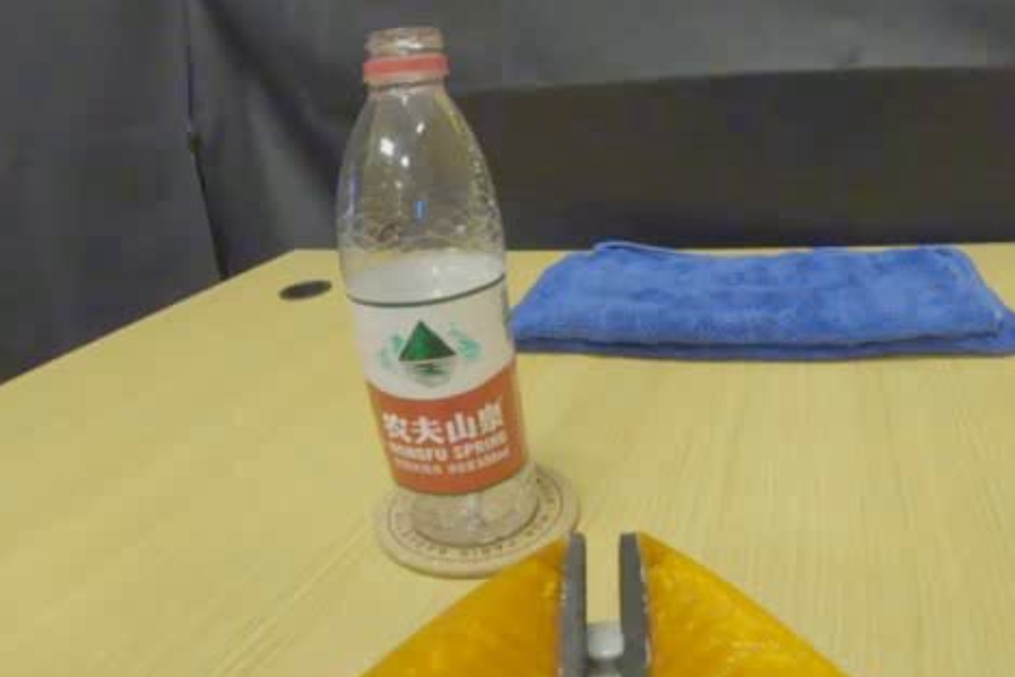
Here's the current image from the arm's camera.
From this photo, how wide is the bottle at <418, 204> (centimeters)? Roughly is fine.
6 cm
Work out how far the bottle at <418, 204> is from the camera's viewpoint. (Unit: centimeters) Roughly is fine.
23 cm
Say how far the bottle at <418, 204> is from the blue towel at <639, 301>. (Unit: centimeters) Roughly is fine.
31 cm
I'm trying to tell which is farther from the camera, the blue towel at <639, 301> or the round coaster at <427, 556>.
the blue towel
